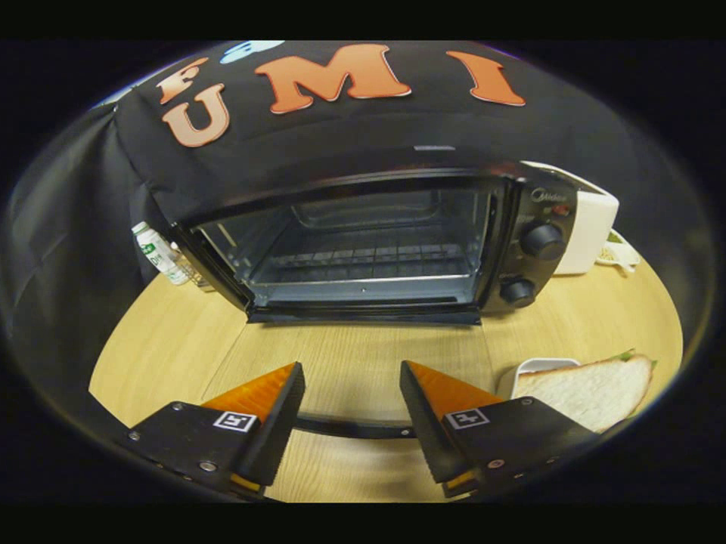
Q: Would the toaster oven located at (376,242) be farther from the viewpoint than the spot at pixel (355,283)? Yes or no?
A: yes
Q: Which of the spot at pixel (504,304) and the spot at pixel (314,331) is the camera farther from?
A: the spot at pixel (314,331)
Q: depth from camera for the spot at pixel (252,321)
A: 28.9 cm
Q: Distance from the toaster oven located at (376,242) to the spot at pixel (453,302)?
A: 15.4 cm
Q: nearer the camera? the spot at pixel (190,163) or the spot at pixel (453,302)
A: the spot at pixel (453,302)
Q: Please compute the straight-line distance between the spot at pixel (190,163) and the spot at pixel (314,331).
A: 79.5 cm
